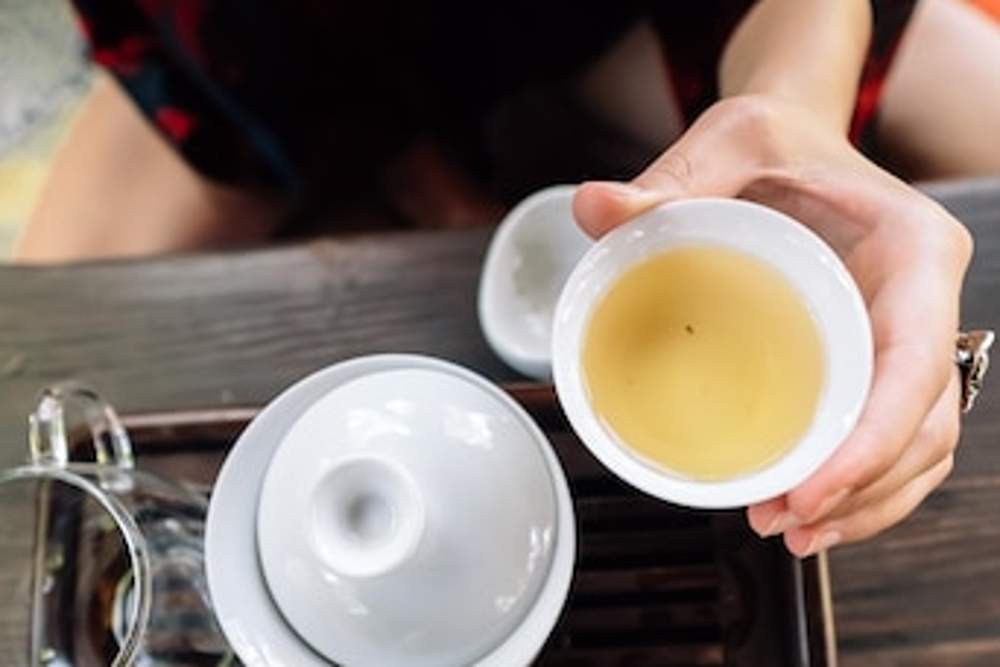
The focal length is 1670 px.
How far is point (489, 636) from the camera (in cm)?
40.6
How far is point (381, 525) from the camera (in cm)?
38.9
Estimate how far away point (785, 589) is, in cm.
46.4
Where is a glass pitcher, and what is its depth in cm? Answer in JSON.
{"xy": [62, 601], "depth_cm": 46.0}
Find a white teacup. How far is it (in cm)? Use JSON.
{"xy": [711, 352], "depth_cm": 41.9}
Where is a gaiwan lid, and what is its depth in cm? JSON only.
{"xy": [390, 542], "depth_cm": 38.3}
